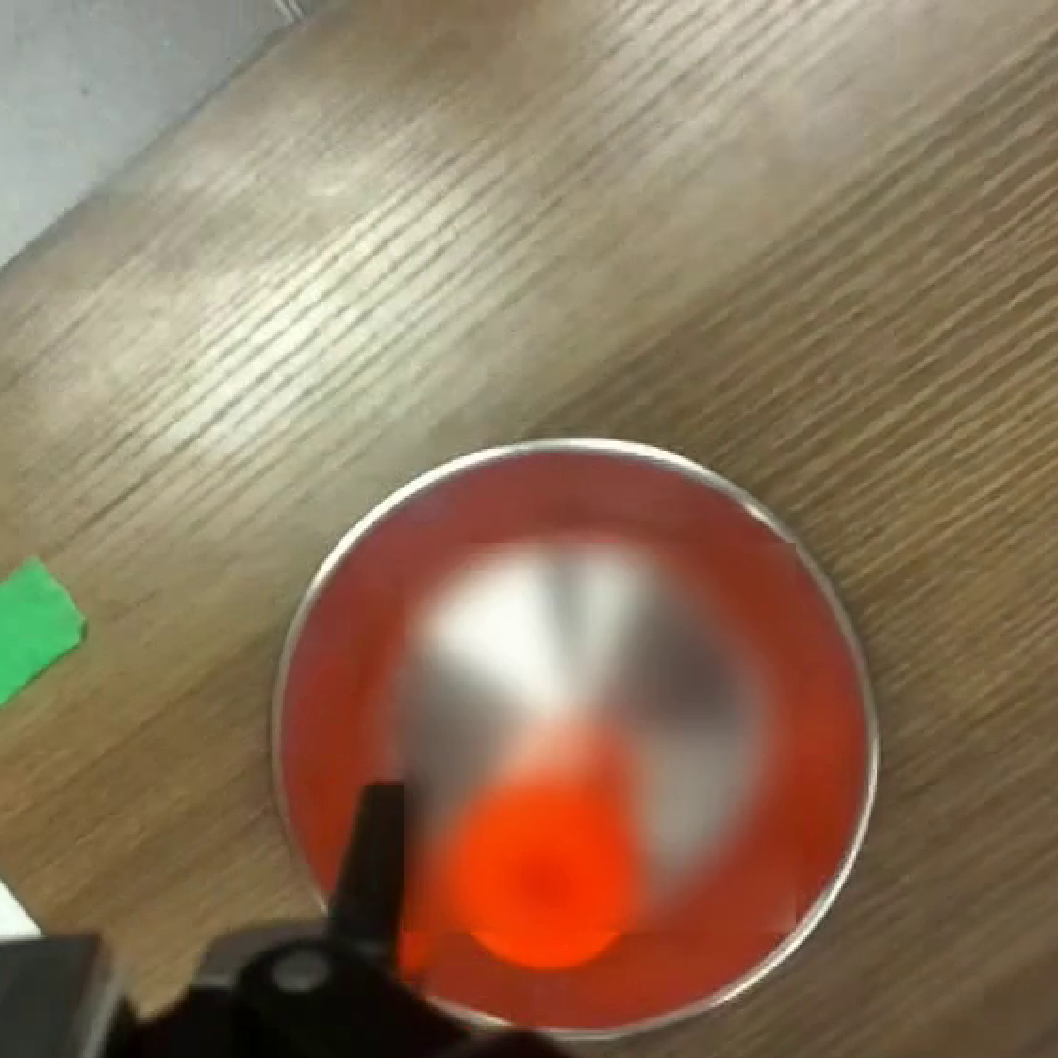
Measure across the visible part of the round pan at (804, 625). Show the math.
Real span ≈ 14.0 cm
Opposite edges: (359, 523), (798, 945)
Span in pixels = √((798 - 359)² + (945 - 523)²) = 609 px
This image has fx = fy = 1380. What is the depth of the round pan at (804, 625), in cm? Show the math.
Depth = focal length · real span / span in pixels = 1380 · 14.0 / 609 = 31.7 cm
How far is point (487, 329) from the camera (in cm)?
32.6
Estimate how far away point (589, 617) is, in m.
0.331
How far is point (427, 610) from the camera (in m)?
0.329
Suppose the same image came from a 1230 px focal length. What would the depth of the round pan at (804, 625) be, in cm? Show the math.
Depth = focal length · real span / span in pixels = 1230 · 14.0 / 609 = 28.3 cm
